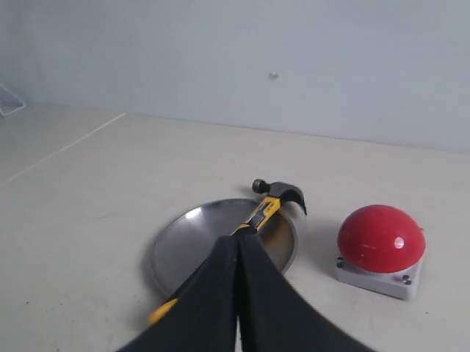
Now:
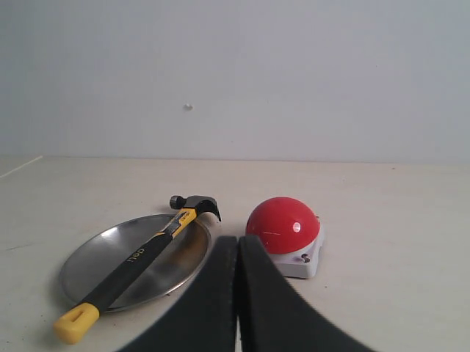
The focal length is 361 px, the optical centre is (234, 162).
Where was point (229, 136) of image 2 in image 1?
[315, 112]
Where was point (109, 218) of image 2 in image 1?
[191, 195]
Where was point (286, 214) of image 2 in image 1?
[387, 227]
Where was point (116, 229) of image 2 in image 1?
[200, 210]
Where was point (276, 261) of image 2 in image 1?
[372, 277]
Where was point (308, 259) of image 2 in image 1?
[409, 282]
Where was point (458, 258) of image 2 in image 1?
out of view
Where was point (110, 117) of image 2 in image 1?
[191, 85]
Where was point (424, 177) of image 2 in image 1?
out of view
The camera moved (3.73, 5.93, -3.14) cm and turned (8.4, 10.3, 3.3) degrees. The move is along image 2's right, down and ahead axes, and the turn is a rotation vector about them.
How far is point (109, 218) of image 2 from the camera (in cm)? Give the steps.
In image 1: (191, 195)
Lens distortion: small
Corrected for the turn = (191, 195) rotated by (-8.4, -10.3, -3.3) degrees = (125, 257)
Parallax in y = 257 - 218 = 39 px
Pixels from centre = 257 - 162 = 95 px
Depth = (focal length * move down - pixels from centre * move ahead) / parallax = (361 * 5.93 - 95 * (-3.14)) / 39 = (2140.73 - (-298.3)) / 39 = 2439.03 / 39 = 62.5 cm
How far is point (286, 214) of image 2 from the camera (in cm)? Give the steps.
In image 1: (387, 227)
Lens distortion: small
Corrected for the turn = (387, 227) rotated by (-8.4, -10.3, -3.3) degrees = (324, 271)
Parallax in y = 271 - 214 = 57 px
Pixels from centre = 271 - 162 = 109 px
Depth = (focal length * move down - pixels from centre * move ahead) / parallax = (361 * 5.93 - 109 * (-3.14)) / 57 = (2140.73 - (-342.26)) / 57 = 2482.99 / 57 = 43.6 cm
